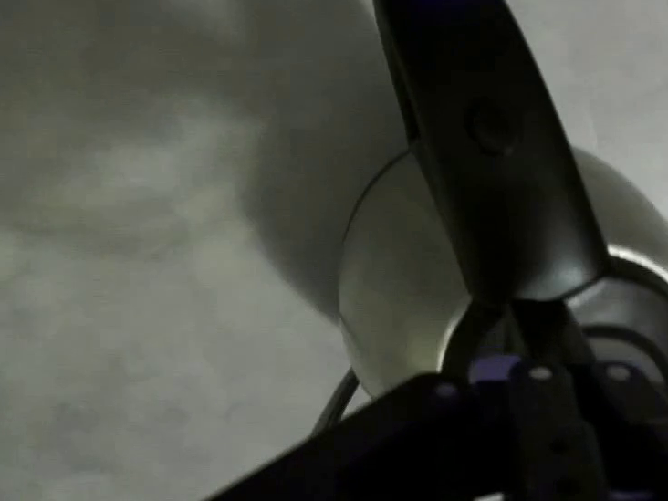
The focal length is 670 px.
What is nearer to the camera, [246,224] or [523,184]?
[523,184]

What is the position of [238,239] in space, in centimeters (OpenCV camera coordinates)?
(-5.7, -0.6, 42.3)

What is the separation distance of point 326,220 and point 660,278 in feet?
0.81

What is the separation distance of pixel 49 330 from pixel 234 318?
11.2 centimetres

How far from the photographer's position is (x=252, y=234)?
42.2cm

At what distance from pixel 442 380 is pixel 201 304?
329 millimetres

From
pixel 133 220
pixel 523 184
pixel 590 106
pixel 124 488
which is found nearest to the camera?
pixel 523 184

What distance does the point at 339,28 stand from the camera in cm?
39.8

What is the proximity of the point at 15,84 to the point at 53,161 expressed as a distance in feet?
0.15

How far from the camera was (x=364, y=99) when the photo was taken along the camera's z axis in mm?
403

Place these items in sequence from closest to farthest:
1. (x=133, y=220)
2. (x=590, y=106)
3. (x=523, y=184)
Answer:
(x=523, y=184) → (x=590, y=106) → (x=133, y=220)

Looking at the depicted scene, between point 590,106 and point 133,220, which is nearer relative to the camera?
point 590,106

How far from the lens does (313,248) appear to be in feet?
1.38

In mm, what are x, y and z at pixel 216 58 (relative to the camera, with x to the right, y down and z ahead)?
(-67, -111, 406)

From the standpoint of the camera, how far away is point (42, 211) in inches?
16.84

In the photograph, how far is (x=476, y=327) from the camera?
19.1cm

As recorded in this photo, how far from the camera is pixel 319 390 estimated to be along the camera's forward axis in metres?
0.44

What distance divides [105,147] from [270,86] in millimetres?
104

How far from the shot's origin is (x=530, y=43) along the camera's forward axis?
392mm

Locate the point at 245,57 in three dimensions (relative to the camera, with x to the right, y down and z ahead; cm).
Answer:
(-5.0, -11.2, 40.5)

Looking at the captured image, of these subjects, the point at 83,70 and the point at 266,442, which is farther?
the point at 266,442

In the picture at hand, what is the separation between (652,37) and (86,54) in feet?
1.09

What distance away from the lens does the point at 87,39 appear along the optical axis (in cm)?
41.0
